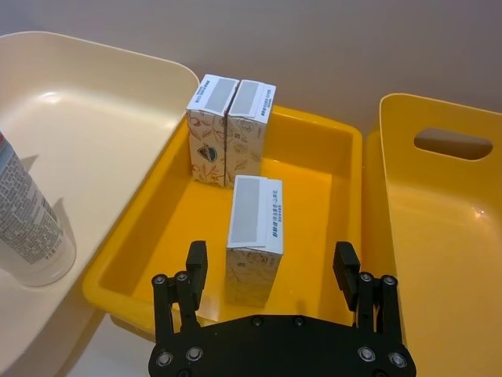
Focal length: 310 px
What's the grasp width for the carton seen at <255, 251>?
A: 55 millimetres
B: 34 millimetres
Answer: B
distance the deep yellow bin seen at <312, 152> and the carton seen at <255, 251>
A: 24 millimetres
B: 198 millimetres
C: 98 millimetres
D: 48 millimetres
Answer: B
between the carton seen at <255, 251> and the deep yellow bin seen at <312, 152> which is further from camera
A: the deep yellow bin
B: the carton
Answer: A
